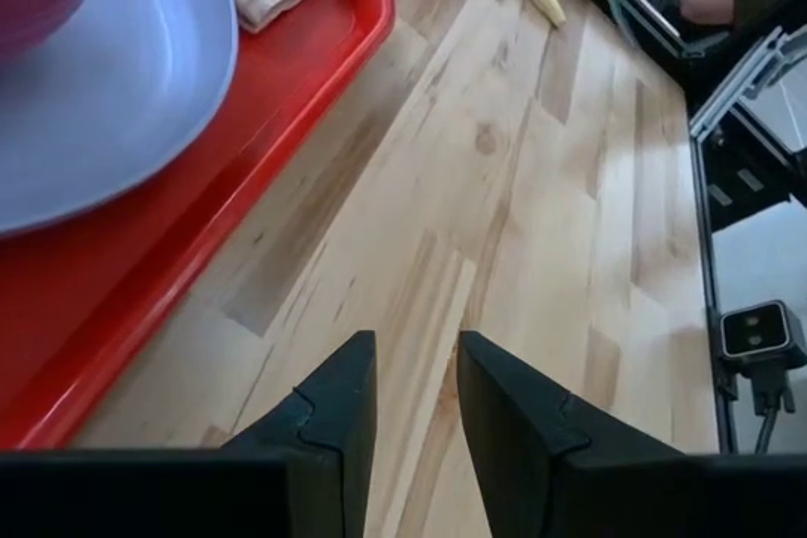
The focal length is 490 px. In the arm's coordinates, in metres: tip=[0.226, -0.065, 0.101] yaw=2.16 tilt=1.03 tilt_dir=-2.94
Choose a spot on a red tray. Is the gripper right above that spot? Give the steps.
Red tray: pixel (32, 311)
Going straight down, the gripper lands at: (259, 447)
Offset right in the image ≈ -0.086 m
Offset up in the image ≈ 0.035 m
Image right, in the arm's axes = (cos(yaw), sin(yaw)) = (cos(2.16), sin(2.16)) = (-0.556, 0.831)
Image up, in the arm's axes = (-sin(yaw), cos(yaw)) = (-0.831, -0.556)
Move = offset right × image right + offset up × image up = -0.086 × (-0.556, 0.831) + 0.035 × (-0.831, -0.556) = (0.019, -0.091) m
Target = tip + move = (0.226, -0.065) + (0.019, -0.091) = (0.245, -0.156) m
Length of the move = √(0.019² + (-0.091)²) = 0.093 m
Lined up (within 0.02 m)? 0.093 ≥ 0.02, so no
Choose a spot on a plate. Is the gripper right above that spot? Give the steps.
Plate: pixel (32, 139)
Going straight down, the gripper lands at: (259, 447)
Offset right in the image ≈ -0.109 m
Offset up in the image ≈ 0.100 m
Image right, in the arm's axes = (cos(yaw), sin(yaw)) = (cos(2.16), sin(2.16)) = (-0.556, 0.831)
Image up, in the arm's axes = (-sin(yaw), cos(yaw)) = (-0.831, -0.556)
Move = offset right × image right + offset up × image up = -0.109 × (-0.556, 0.831) + 0.100 × (-0.831, -0.556) = (-0.022, -0.146) m
Target = tip + move = (0.226, -0.065) + (-0.022, -0.146) = (0.204, -0.211) m
Length of the move = √((-0.022)² + (-0.146)²) = 0.148 m
Lined up (within 0.02 m)? 0.148 ≥ 0.02, so no
